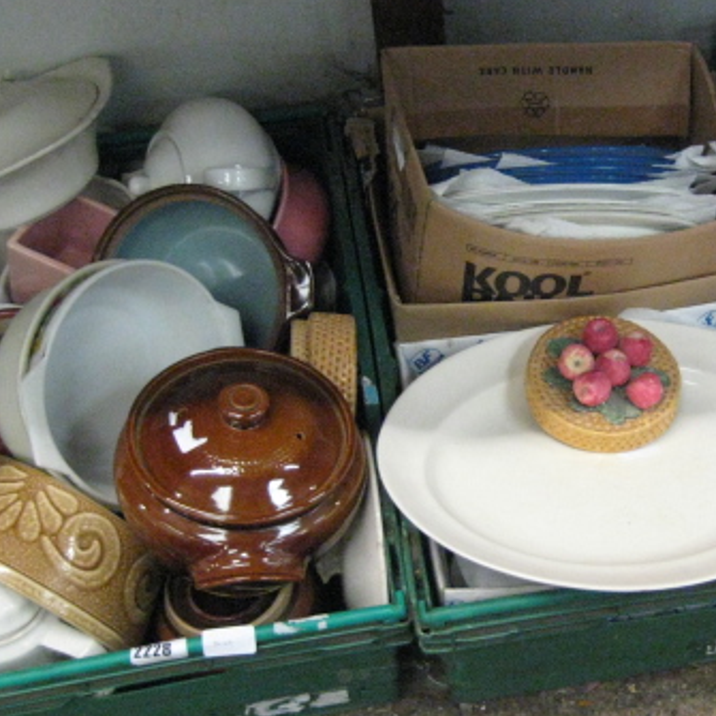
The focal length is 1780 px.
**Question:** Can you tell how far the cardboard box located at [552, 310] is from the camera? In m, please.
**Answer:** 1.544 m.

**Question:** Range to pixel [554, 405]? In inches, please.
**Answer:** 58.1 in.

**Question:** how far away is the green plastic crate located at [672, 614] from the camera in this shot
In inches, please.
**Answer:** 56.5 in.

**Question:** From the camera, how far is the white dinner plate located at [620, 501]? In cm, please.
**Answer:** 145.8 cm.

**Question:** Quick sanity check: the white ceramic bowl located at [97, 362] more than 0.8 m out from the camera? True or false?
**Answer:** True.

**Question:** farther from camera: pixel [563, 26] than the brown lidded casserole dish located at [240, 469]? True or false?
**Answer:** True.

